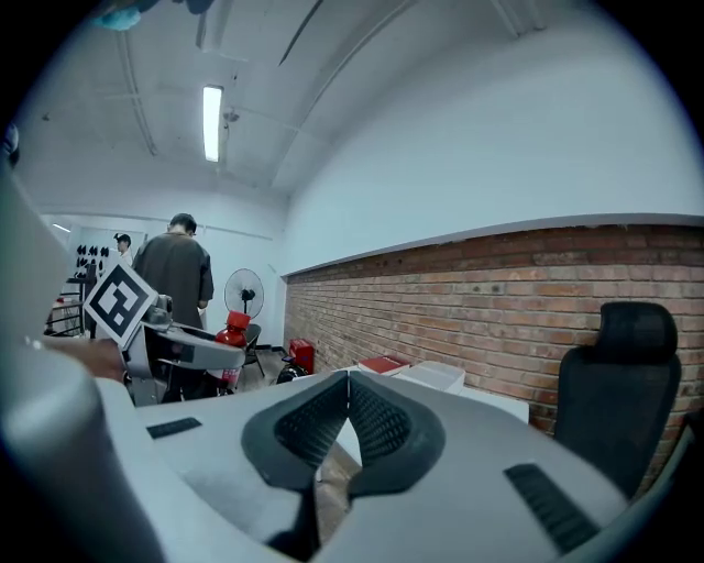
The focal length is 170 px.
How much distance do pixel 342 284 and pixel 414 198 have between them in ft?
3.003

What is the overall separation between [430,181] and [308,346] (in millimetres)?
1791

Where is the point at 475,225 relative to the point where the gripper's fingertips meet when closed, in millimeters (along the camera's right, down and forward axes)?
(478, -269, 426)

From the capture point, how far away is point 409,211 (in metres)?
0.781

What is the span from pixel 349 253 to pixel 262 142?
2.283 m

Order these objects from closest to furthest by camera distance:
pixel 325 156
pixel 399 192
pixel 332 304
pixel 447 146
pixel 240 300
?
1. pixel 447 146
2. pixel 399 192
3. pixel 332 304
4. pixel 325 156
5. pixel 240 300

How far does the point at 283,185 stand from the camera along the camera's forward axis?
9.149 feet

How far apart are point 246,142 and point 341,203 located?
2.019 metres

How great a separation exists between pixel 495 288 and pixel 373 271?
75.9 cm

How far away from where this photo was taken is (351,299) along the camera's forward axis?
1.335 m

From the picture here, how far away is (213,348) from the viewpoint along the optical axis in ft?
0.469

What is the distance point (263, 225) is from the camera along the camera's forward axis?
9.344 ft

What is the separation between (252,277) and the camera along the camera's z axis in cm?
236.8

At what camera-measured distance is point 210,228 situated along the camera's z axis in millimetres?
2296

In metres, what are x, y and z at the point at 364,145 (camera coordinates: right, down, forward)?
(0.101, -1.140, 1.154)

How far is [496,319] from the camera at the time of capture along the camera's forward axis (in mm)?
546

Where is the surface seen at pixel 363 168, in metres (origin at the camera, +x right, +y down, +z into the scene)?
(0.085, -0.873, 1.130)

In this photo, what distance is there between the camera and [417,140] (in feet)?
2.433

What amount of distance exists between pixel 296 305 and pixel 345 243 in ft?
4.925

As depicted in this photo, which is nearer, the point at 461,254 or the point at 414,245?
the point at 461,254

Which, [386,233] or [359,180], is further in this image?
[359,180]

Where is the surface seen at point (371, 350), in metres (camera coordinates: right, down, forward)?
(0.129, 0.468, 1.091)

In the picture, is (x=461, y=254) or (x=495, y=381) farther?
(x=461, y=254)

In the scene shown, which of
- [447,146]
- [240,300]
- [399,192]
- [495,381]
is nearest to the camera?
[495,381]

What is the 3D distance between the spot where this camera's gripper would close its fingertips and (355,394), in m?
0.024

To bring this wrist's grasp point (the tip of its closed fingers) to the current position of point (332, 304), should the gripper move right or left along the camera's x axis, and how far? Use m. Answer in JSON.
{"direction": "left", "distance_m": 0.180}

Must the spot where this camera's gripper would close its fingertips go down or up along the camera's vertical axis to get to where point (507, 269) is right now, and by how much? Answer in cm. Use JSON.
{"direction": "up", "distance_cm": 10.3}
